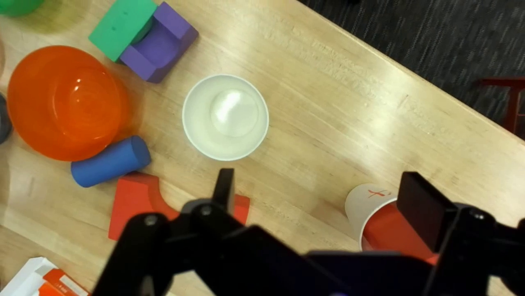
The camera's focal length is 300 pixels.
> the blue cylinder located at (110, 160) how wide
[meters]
Looks like 0.034 m.
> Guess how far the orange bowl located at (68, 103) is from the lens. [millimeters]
Depth: 356 mm.
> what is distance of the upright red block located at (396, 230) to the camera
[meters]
Close to 0.265 m.
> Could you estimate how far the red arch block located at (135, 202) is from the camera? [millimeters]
That's 340 mm.
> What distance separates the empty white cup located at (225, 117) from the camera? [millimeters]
Its depth is about 328 mm.
